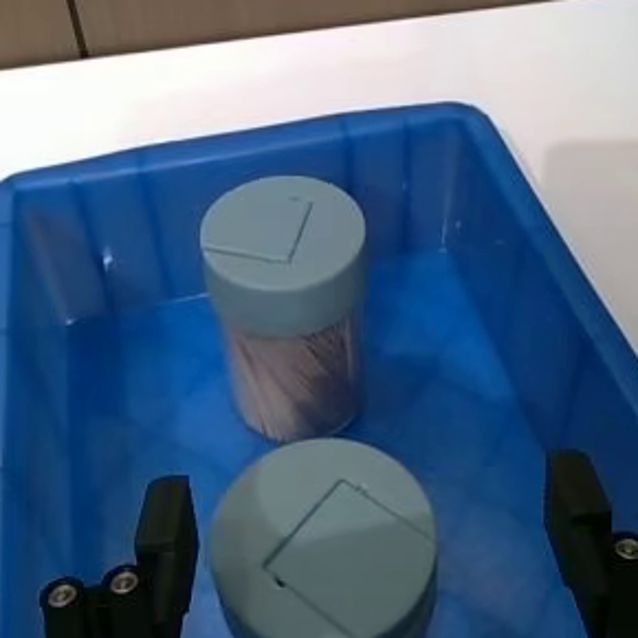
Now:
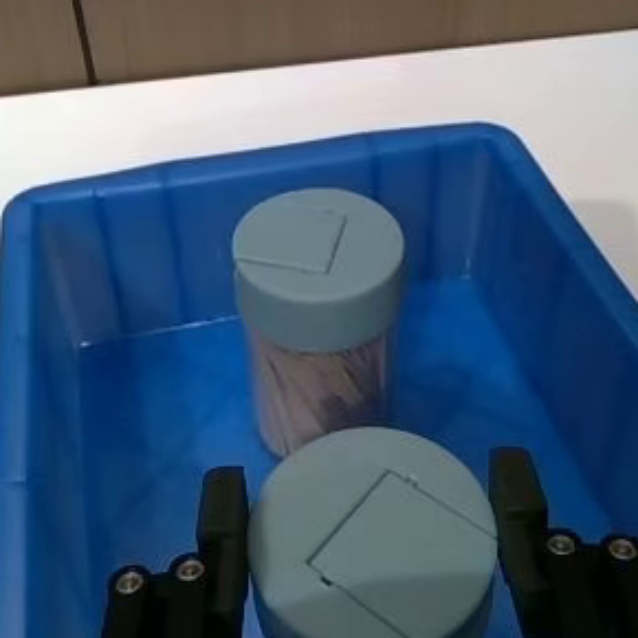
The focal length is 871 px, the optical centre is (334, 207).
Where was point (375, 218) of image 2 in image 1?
[338, 205]
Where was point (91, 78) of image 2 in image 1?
[81, 49]
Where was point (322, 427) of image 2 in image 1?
[292, 407]
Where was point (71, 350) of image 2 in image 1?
[57, 328]
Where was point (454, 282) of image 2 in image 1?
[430, 256]
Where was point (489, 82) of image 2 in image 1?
[475, 49]
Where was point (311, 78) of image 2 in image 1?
[298, 47]
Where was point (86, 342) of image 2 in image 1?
[73, 318]
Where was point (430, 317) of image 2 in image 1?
[405, 291]
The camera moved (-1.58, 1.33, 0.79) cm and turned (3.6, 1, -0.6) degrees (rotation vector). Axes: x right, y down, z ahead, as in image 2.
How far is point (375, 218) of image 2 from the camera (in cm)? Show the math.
Same point in image 1: (338, 205)
Lens distortion: small
Corrected for the turn = (338, 205) rotated by (-3.6, -1, 0.6) degrees = (323, 260)
Shift in x = 323 − 375 = -52 px
Pixels from centre = 323 − 334 = -11 px
Depth = (focal length × move right − pixels from centre × move ahead) ÷ shift = (871 × (-1.58) − (-11) × 0.79) ÷ (-52) = (-1376.18 − (-8.69)) ÷ (-52) = -1367.49 ÷ (-52) = 26.3 cm
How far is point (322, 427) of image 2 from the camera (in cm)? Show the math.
Same point in image 1: (292, 407)
Lens distortion: small
Corrected for the turn = (292, 407) rotated by (-3.6, -1, 0.6) degrees = (273, 465)
Shift in x = 273 − 322 = -49 px
Pixels from centre = 273 − 334 = -61 px
Depth = (focal length × move right − pixels from centre × move ahead) ÷ shift = (871 × (-1.58) − (-61) × 0.79) ÷ (-49) = (-1376.18 − (-48.19)) ÷ (-49) = -1327.99 ÷ (-49) = 27.1 cm
